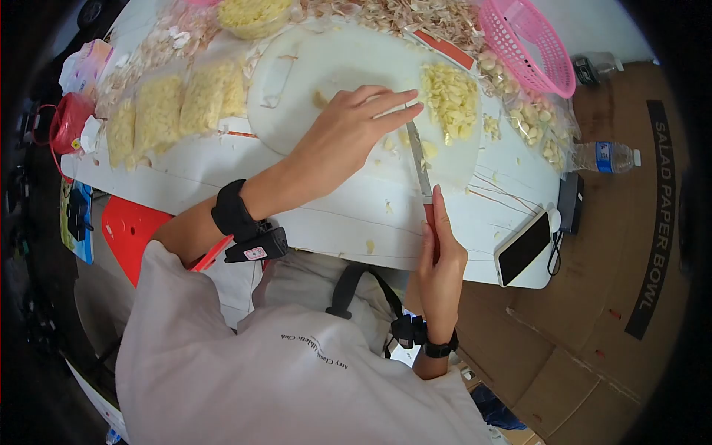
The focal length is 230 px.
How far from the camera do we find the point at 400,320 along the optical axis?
29.1cm

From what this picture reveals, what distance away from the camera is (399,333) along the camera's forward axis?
29.2cm

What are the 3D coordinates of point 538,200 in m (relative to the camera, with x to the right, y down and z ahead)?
(0.366, -0.043, 0.328)

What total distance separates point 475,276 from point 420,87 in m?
0.31

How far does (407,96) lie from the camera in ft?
0.67

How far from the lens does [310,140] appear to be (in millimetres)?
194

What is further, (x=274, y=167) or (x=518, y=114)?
(x=518, y=114)

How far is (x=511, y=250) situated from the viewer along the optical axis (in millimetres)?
314

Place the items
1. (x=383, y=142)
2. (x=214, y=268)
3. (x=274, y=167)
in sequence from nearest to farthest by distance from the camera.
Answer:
(x=274, y=167) < (x=383, y=142) < (x=214, y=268)

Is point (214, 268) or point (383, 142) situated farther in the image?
point (214, 268)

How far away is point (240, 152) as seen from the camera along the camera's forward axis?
9.50 inches

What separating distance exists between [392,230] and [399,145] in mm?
107

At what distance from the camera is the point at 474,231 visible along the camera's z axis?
30.7cm

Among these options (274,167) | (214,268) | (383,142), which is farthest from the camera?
(214,268)

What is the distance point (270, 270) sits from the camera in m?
0.40

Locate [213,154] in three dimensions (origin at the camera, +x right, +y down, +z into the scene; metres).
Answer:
(-0.168, -0.085, 0.235)

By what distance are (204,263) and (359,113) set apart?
21.7cm

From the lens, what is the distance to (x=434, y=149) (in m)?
0.27

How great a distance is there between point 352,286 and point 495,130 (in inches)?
13.51

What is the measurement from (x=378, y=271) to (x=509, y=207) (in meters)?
0.27

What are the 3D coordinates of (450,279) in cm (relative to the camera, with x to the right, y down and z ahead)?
(11.1, 6.3, 22.9)

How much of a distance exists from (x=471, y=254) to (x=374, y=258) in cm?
15.9
